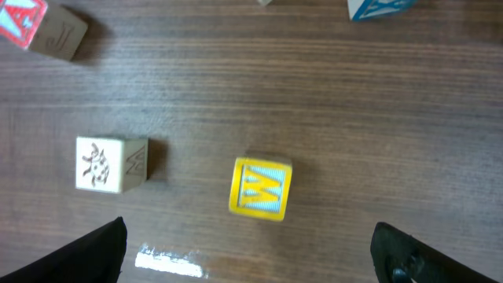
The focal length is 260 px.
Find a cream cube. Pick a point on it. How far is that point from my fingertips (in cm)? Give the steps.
Where the fingertips would meet: pixel (248, 234), depth: about 9.5 cm
Cream cube: pixel (110, 164), depth: about 14.4 cm
Forward = object depth - fingertip depth = 14.4 - 9.5 = 4.9 cm
Right of the fingertips: about -7.9 cm
Down from the fingertips: about -2.1 cm
Total distance = sqrt(forward^2 + right^2 + down^2) = sqrt(4.9^2 + (-7.9)^2 + (-2.1)^2) = 9.5 cm
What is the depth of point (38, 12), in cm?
14.3
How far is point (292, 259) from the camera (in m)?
0.164
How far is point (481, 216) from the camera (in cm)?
14.8
